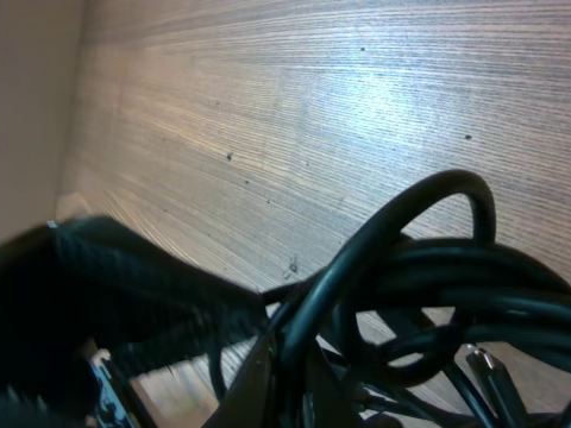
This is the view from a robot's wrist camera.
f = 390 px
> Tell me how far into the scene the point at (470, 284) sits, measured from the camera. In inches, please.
4.3 in
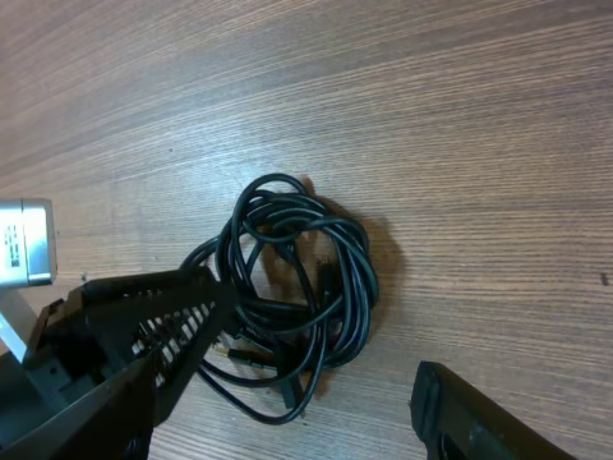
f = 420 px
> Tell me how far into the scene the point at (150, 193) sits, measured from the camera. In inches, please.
14.6 in
